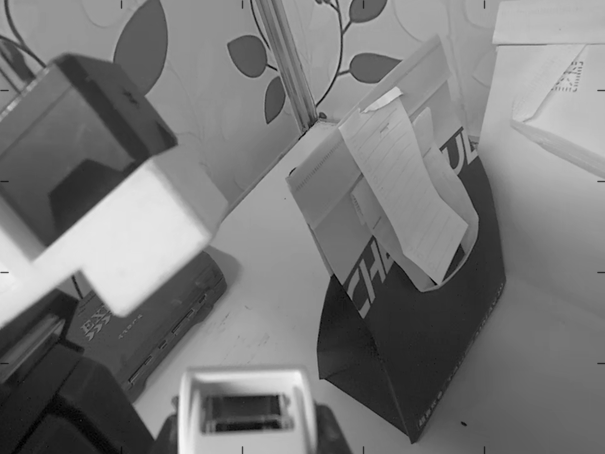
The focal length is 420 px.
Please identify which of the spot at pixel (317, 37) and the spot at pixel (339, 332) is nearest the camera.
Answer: the spot at pixel (339, 332)
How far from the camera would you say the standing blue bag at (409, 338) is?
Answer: 364 mm
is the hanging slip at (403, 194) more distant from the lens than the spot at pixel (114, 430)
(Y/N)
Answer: Y
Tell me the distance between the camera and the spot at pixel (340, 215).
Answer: 292 mm
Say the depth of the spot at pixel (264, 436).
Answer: 76 mm
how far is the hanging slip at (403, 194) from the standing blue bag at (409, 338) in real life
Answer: 111 mm
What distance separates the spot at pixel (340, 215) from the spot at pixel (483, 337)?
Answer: 250 mm
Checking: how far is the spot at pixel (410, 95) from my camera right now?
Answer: 336 mm
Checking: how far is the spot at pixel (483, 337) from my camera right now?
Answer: 459 mm
